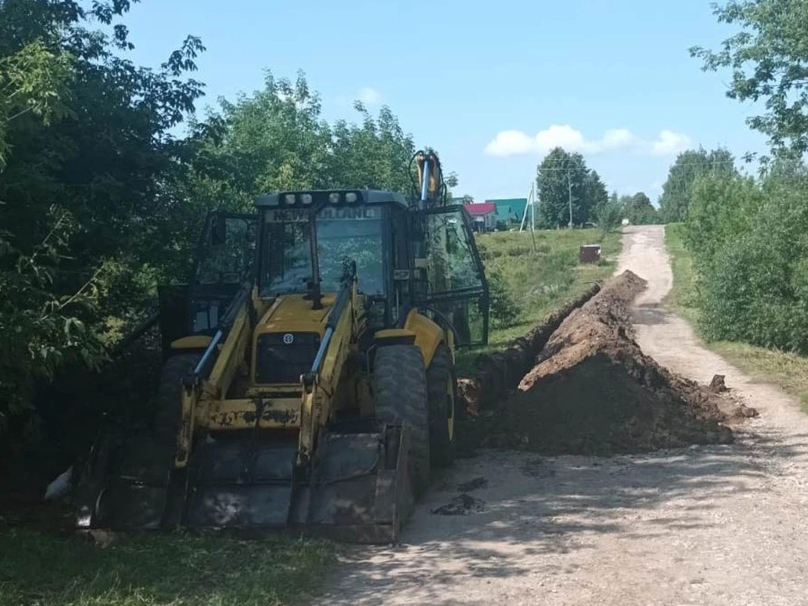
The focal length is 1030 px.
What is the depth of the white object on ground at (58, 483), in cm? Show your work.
Edge pixels: (42, 498), (73, 471)
Real size ≈ 37.4 cm
Size in the image = √((73 − 42)² + (498 − 471)²) = 41 px
Depth = focal length × real size ÷ size in the image = 1030 × 37.4 ÷ 41 = 939.6 cm
